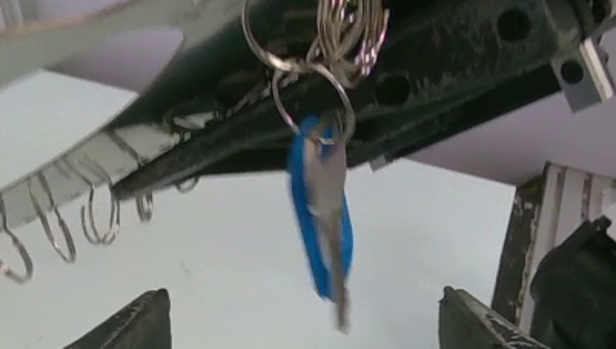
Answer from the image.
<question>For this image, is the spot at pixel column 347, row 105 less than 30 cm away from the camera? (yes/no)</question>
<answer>Yes</answer>
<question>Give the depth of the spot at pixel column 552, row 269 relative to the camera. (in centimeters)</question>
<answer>Roughly 45.7 cm</answer>
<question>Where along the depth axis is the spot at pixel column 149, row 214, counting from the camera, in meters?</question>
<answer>Roughly 0.660 m</answer>
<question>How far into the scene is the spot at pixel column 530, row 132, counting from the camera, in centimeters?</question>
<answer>Roughly 76.3 cm</answer>
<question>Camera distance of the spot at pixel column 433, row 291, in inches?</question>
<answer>Roughly 24.0 in</answer>
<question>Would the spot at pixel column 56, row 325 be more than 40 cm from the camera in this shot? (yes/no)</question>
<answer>Yes</answer>
